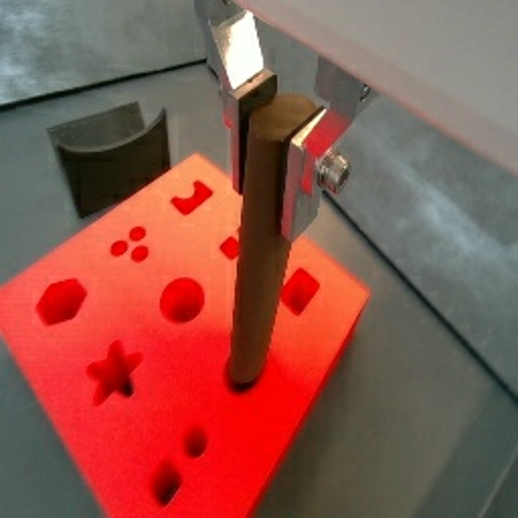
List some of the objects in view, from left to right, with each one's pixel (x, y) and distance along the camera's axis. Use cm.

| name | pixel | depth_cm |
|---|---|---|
| black curved block | [108, 156] | 35.2 |
| red shape sorting block | [120, 334] | 24.0 |

